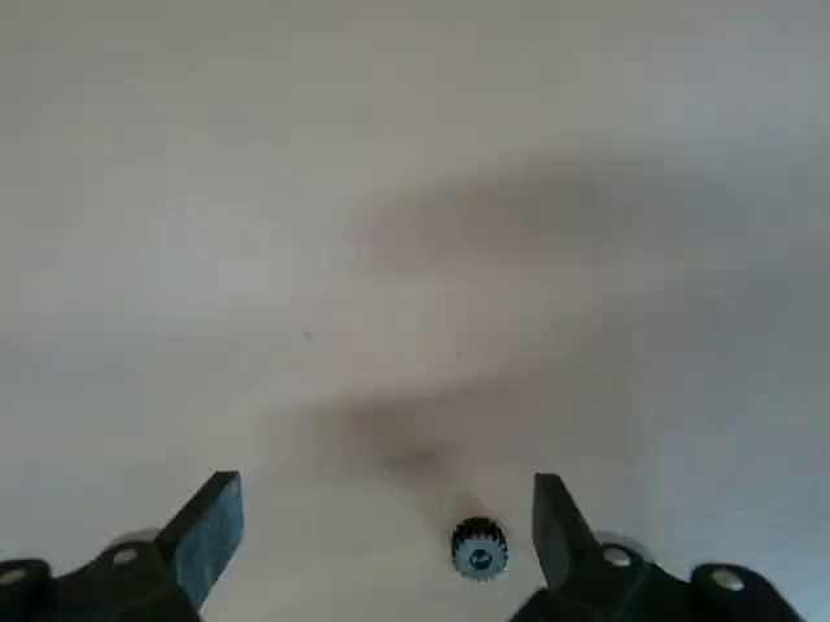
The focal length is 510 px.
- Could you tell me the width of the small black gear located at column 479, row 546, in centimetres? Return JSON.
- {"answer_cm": 2.1}
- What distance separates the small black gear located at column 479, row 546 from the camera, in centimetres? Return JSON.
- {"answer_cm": 18.6}
